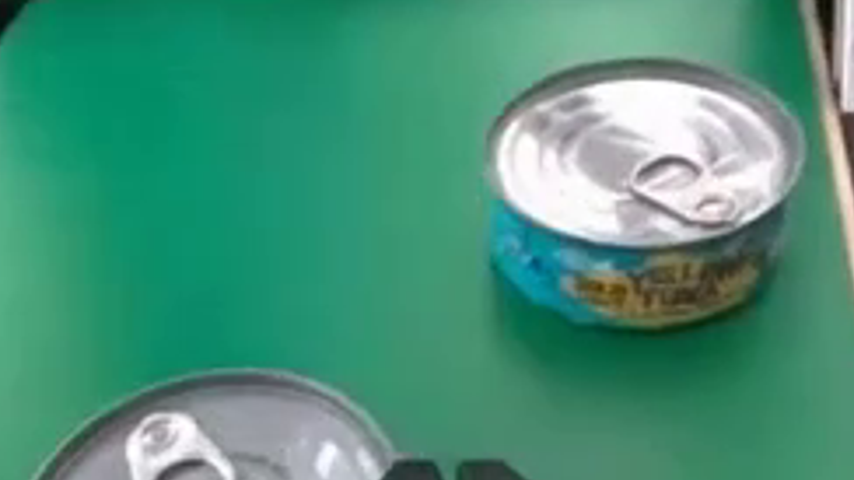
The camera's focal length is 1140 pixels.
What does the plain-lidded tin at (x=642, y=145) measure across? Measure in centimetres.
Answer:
7
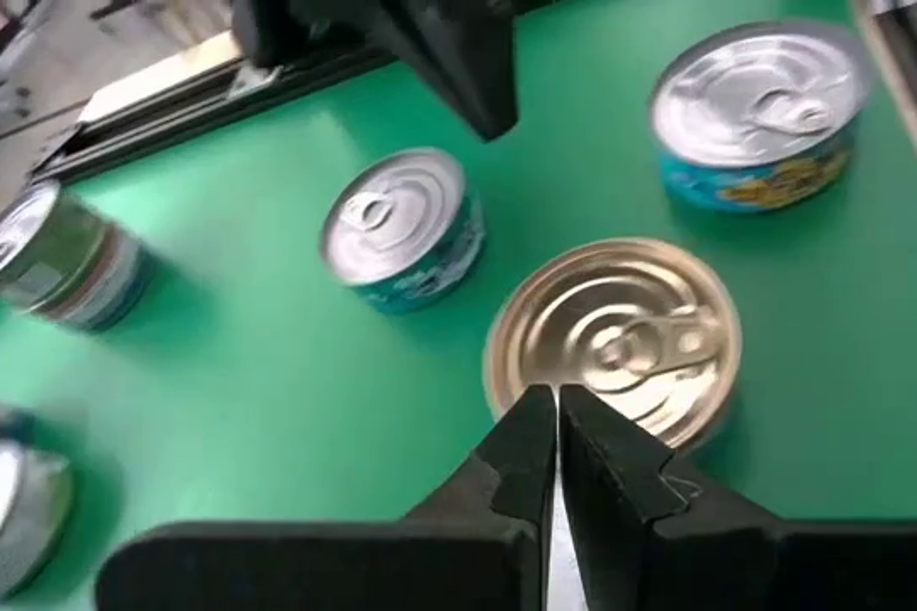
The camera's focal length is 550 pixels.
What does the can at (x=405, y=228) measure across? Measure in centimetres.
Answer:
8
